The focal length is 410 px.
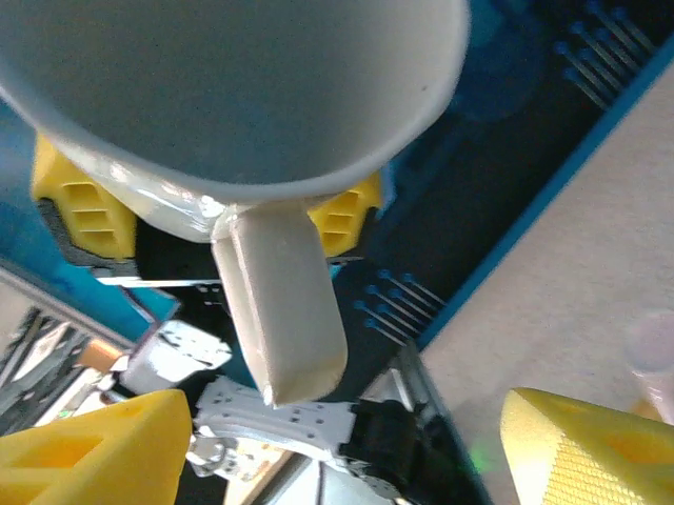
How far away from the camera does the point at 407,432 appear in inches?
17.41

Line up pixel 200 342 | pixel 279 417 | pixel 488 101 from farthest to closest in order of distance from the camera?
pixel 488 101 → pixel 279 417 → pixel 200 342

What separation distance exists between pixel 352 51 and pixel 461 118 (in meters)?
0.634

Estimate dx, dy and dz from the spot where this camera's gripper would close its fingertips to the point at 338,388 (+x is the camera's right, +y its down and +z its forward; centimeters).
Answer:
(-0.1, 22.4, 71.2)

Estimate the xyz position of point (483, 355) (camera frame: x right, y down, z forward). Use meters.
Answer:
(0.206, 0.139, 0.582)

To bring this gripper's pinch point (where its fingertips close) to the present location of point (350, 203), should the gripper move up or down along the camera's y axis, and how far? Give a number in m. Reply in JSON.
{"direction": "up", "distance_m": 0.055}

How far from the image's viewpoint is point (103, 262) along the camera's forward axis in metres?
0.161

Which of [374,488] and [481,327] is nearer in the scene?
[374,488]

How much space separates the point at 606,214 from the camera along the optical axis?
539 mm

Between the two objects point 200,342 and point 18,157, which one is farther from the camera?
point 18,157

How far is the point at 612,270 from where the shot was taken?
47.7 cm

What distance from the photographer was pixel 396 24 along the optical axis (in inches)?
3.56

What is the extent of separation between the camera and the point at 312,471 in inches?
31.74

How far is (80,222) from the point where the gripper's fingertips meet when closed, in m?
0.116

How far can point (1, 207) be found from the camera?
669 millimetres

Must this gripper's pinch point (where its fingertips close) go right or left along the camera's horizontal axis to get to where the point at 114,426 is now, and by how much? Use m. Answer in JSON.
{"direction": "left", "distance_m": 0.041}

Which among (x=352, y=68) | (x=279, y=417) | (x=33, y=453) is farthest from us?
(x=279, y=417)

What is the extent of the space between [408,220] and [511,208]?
186 mm

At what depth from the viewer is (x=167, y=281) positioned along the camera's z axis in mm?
181

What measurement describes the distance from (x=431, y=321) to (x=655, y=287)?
1.308 ft

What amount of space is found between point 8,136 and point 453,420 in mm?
793

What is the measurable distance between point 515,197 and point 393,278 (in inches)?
10.11

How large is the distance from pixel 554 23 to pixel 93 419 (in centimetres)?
79.4

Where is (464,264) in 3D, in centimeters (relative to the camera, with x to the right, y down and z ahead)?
(23.0, 1.4, 74.9)

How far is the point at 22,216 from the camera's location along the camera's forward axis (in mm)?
675

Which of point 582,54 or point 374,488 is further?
point 582,54

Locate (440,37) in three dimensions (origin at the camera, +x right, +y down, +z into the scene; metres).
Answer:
(0.020, -0.043, 0.080)
